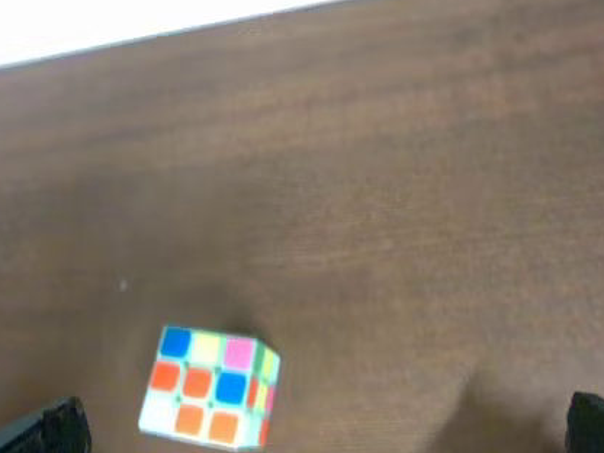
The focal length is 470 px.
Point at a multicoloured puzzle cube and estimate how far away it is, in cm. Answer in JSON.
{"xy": [214, 372], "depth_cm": 25.3}
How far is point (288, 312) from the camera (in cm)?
31.7
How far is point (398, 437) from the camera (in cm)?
27.8
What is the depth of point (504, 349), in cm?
28.6
